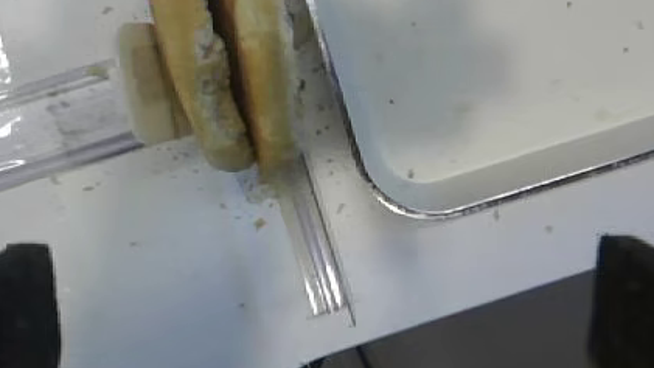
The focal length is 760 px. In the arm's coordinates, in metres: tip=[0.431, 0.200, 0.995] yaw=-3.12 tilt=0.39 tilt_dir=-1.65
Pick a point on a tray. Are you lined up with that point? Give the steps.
Tray: at (634, 22)
Spot straight below the gripper: (301, 194)
Error right in the image ≈ 0.129 m
Error up in the image ≈ 0.065 m
Image right, in the arm's axes = (cos(yaw), sin(yaw)) = (cos(-3.12), sin(-3.12)) = (-1.000, -0.022)
Image up, in the arm's axes = (-sin(yaw), cos(yaw)) = (0.022, -1.000)
Move = error right · image right + error up · image up = 0.129 · (-1.000, -0.022) + 0.065 · (0.022, -1.000) = (-0.128, -0.068) m
Target = tip + move = (0.431, 0.200) + (-0.128, -0.068) = (0.303, 0.132) m
Length of the move = √((-0.128)² + (-0.068)²) = 0.145 m
Lined up (within 0.02 m)? 0.145 ≥ 0.02, so no
